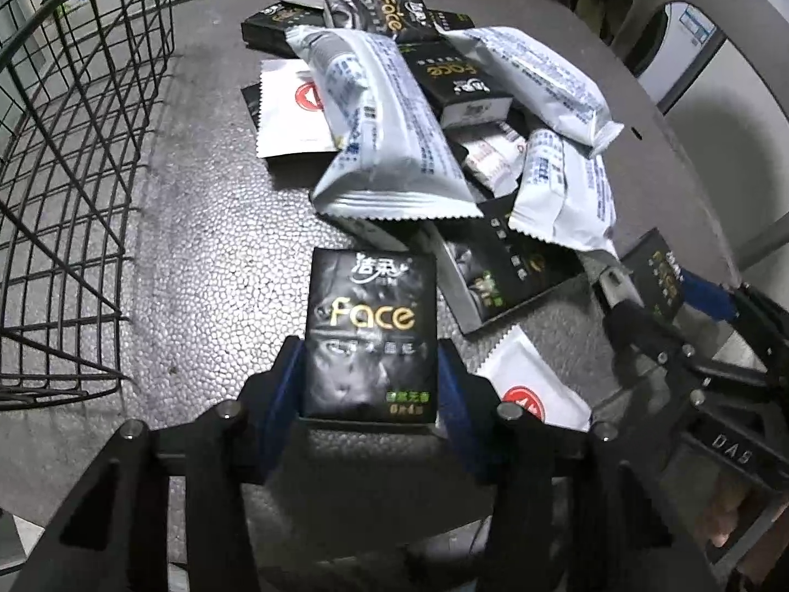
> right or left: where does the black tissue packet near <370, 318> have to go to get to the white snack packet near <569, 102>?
right
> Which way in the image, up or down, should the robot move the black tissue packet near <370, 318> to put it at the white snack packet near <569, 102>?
up
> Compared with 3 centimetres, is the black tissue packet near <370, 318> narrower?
no
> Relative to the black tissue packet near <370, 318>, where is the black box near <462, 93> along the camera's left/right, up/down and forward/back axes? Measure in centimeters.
right: 4.3 centimetres; up: 9.6 centimetres; forward: 2.7 centimetres
